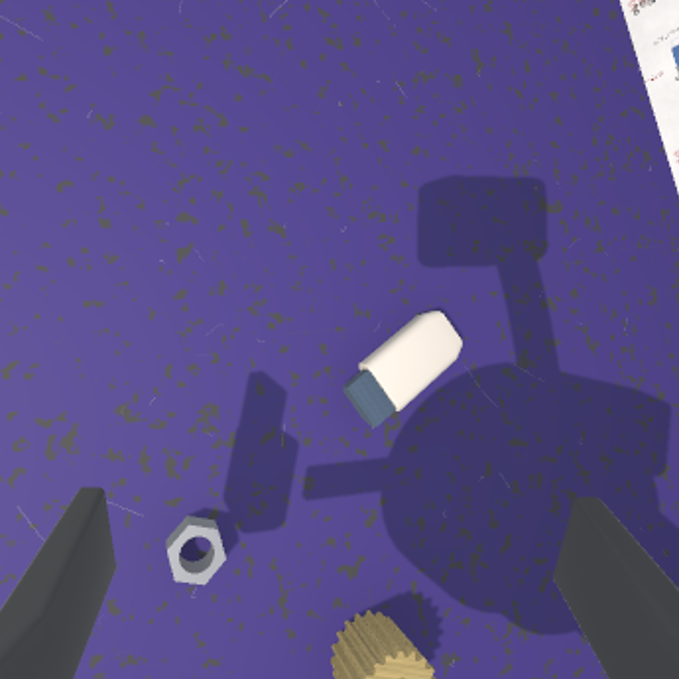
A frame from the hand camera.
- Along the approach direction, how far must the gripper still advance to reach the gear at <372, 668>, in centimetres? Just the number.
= 2.5
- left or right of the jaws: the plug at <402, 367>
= right
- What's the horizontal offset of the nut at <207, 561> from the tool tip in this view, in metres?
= left: 0.034
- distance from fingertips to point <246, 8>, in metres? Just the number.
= 0.180
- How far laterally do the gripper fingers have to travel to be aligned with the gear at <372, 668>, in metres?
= right: 0.016
